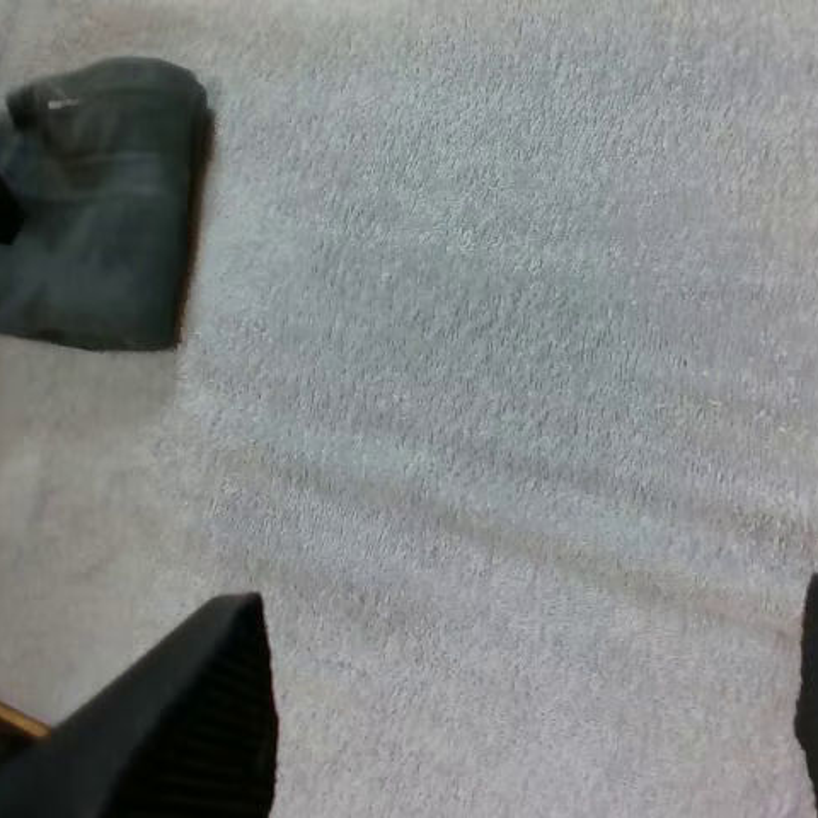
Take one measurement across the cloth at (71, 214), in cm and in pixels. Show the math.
Actual span ≈ 14.6 cm
Edge pixels: (52, 339), (94, 65)
Span in pixels = sqrt((94 - 52)^2 + (339 - 65)^2) = 277 px
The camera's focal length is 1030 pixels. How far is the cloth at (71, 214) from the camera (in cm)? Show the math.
Depth = focal length * actual span / span in pixels = 1030 * 14.6 / 277 = 54.3 cm
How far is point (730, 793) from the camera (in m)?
0.345
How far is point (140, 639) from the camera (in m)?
0.496
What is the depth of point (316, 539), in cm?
45.7
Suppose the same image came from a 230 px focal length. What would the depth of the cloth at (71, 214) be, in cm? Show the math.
Depth = focal length * actual span / span in pixels = 230 * 14.6 / 277 = 12.1 cm
